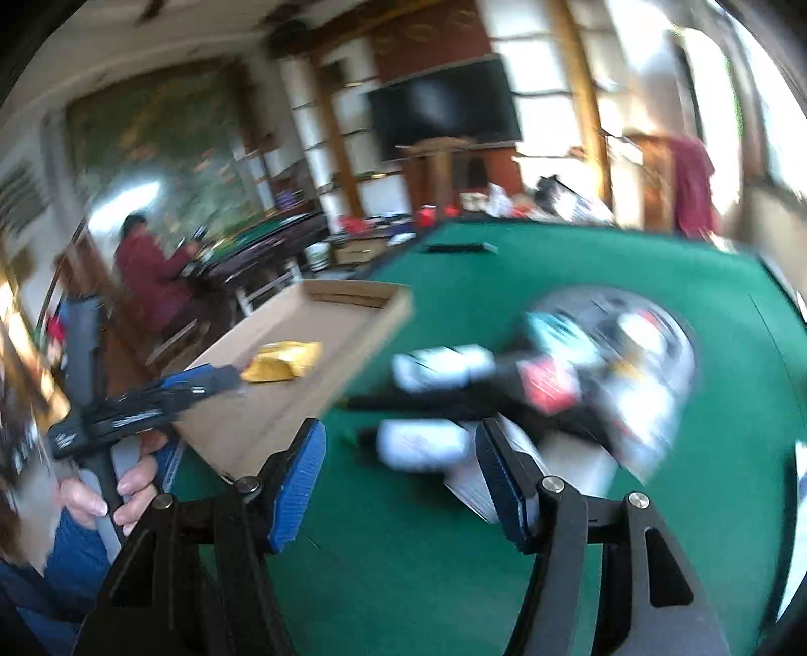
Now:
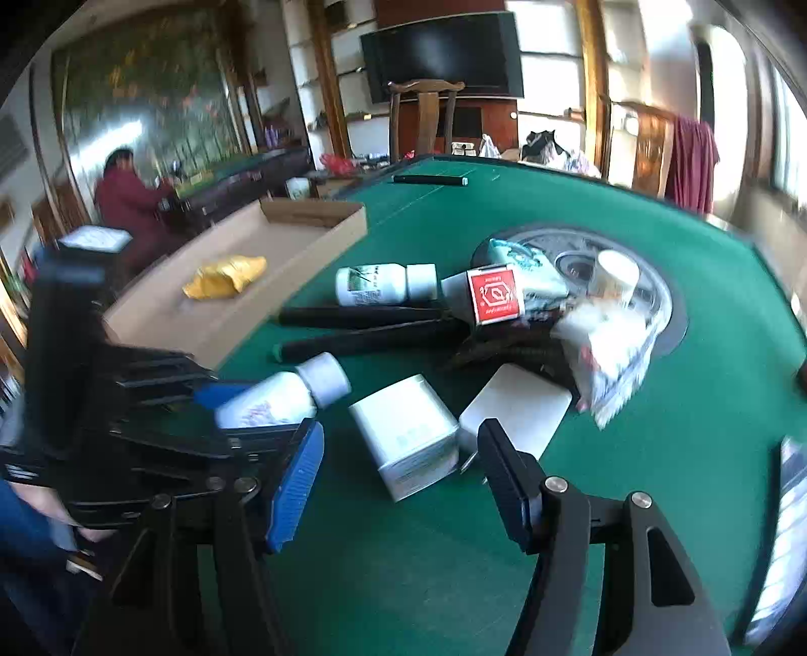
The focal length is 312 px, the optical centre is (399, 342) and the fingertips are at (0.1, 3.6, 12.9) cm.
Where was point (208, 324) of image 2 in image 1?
[275, 410]
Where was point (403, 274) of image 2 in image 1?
[461, 361]
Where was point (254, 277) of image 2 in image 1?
[312, 362]
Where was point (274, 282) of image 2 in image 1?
[333, 367]
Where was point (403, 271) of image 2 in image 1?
[458, 357]
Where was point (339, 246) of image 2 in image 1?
[388, 329]
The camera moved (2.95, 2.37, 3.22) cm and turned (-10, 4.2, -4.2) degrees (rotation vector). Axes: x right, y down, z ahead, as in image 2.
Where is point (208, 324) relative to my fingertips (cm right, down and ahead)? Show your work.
In image 1: (275, 410)
Lens distortion: too large to triangulate
Depth by eye ~ 26.3 cm
Right of the camera ~ -18.7 cm
Down from the camera ~ -1.7 cm
Offset = (right, down, depth) - fingertips = (-18.7, -1.7, 26.3) - (0.1, 3.6, 12.9) = (-18.8, -5.3, 13.4) cm
Is that point where the fingertips would close? no
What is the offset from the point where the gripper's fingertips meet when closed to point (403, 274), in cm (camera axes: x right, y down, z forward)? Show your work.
In image 1: (461, 361)
Lens distortion: small
Without the rotation = (461, 361) rotated by (10, -4.2, 4.2) degrees = (438, 310)
Parallax in y = 310 - 274 = 36 px
Pixels from centre = 310 - 342 = -32 px
Depth = (focal length * move down - pixels from centre * move ahead) / parallax = (312 * 2.37 - (-32) * 3.22) / 36 = (739.44 - (-103.04)) / 36 = 842.48 / 36 = 23.4 cm
Right of the camera = (x - centre x) * depth / focal length = (403 - 399) * 23.4 / 312 = 0.3 cm
Down from the camera = (y - centre y) * depth / focal length = (274 - 342) * 23.4 / 312 = -5.1 cm
Offset = (right, down, depth) - fingertips = (0.3, -5.1, 23.4) - (0.1, 3.6, 12.9) = (0.2, -8.7, 10.5) cm
Is that point where the fingertips would close? no
